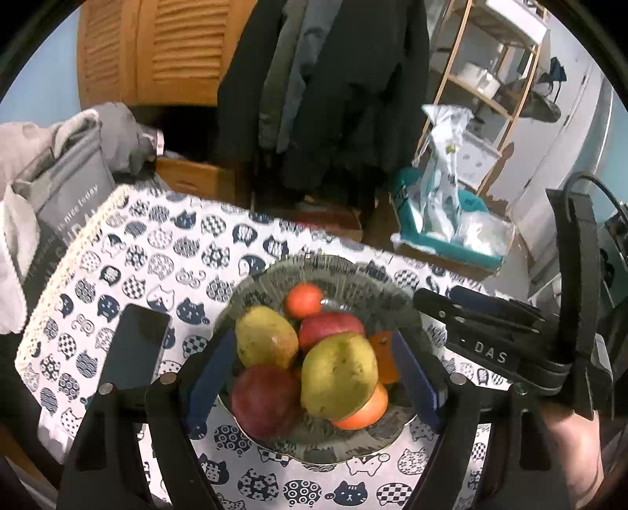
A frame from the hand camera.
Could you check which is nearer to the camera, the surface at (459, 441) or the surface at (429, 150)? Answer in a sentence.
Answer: The surface at (459, 441) is nearer.
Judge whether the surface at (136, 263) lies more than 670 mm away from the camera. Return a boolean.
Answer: false
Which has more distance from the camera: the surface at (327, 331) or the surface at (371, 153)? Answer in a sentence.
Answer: The surface at (371, 153) is deeper.
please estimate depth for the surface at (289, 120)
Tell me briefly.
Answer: Estimated at 431 mm.
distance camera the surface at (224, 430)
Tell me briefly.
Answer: 203 mm, roughly.
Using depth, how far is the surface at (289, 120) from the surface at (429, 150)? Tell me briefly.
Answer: Around 418 mm, point to point.
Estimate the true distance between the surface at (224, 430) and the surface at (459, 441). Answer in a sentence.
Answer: It's about 246 mm.
